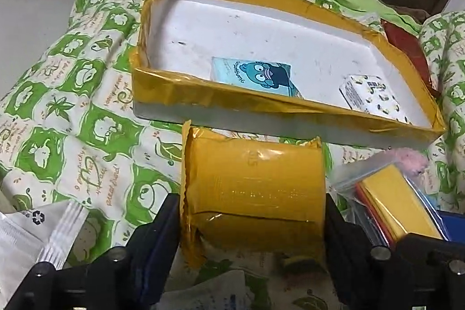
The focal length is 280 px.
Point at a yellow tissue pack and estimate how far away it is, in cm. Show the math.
Location: (246, 194)
Opposite edges: (180, 194), (325, 197)
Apparent size = sqrt((325 - 180)^2 + (197 - 194)^2) = 145 px
True size: about 5.6 cm
Depth = focal length * true size / apparent size = 280 * 5.6 / 145 = 10.8 cm
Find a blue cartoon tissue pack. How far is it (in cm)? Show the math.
Location: (261, 76)
Opposite edges: (211, 66), (291, 80)
Apparent size = sqrt((291 - 211)^2 + (80 - 66)^2) = 81 px
True size: about 6.4 cm
Depth = focal length * true size / apparent size = 280 * 6.4 / 81 = 22.1 cm
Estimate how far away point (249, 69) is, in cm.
21.5
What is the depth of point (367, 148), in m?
0.234
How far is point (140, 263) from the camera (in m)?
0.072
